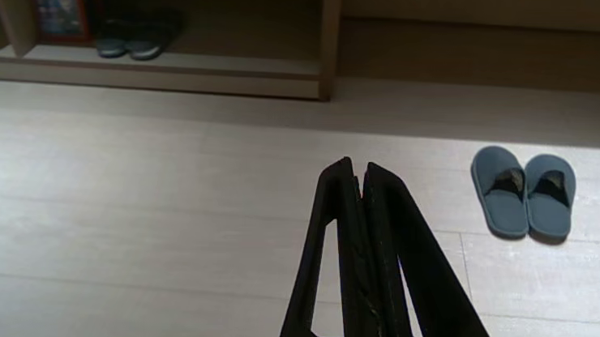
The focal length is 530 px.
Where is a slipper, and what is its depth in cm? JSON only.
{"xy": [499, 177], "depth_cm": 111.3}
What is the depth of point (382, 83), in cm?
144.8
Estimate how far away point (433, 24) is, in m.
1.733
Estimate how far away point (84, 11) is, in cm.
139.2
